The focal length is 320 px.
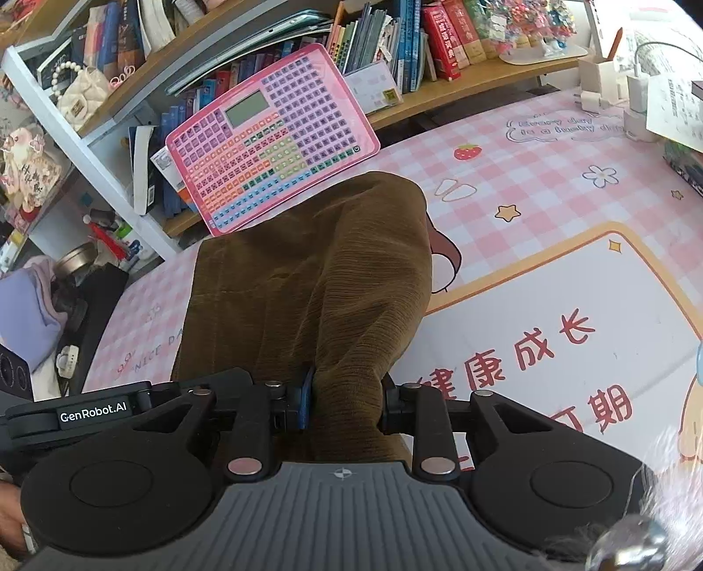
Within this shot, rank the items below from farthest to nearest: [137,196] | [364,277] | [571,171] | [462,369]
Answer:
[137,196]
[571,171]
[462,369]
[364,277]

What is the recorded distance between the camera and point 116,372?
0.448 meters

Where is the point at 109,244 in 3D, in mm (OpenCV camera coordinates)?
(-523, -109, 606)

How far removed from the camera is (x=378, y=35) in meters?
0.415

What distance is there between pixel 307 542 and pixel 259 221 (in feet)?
1.673

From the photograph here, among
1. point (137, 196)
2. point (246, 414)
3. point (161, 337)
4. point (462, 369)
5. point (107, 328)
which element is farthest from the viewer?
point (107, 328)

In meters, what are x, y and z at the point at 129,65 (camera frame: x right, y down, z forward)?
(-0.376, -0.407, 0.387)

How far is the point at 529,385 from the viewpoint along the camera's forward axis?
0.182 m

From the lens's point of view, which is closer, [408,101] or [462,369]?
[462,369]

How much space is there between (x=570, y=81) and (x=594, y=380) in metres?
0.762

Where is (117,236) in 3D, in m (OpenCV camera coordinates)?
(-0.525, -0.133, 0.640)

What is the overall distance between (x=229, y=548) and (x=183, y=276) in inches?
21.80

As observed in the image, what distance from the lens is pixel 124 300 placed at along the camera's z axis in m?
0.622

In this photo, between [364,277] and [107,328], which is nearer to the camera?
[364,277]

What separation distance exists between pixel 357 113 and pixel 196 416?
488 millimetres

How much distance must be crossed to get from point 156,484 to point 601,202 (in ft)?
1.181

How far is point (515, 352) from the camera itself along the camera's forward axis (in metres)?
0.200

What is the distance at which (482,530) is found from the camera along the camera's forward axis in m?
0.038

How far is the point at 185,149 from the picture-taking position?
1.575 feet

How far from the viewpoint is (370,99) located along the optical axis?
470mm

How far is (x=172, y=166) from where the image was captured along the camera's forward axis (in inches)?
19.77

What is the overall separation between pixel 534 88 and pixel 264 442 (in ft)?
2.796

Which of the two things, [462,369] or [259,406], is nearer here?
[259,406]
